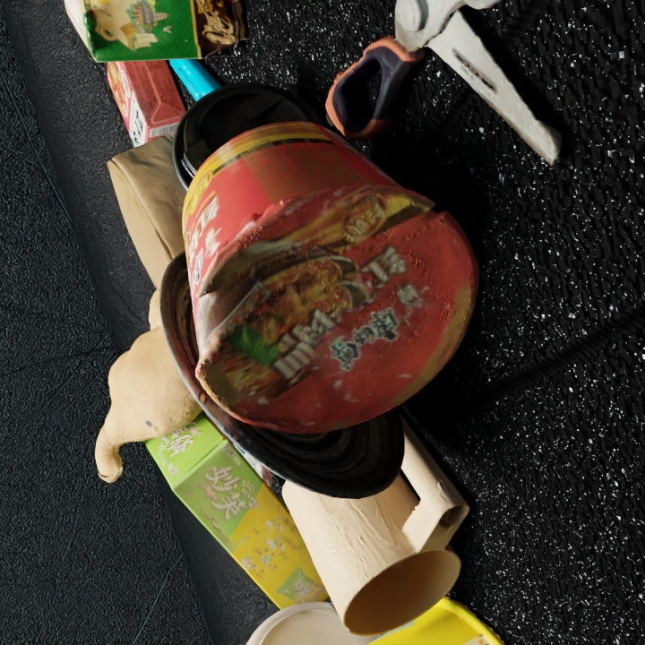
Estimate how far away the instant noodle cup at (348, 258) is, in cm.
41.3
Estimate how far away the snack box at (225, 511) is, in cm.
83.6
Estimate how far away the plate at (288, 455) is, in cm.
47.5
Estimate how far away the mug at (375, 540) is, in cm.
53.5
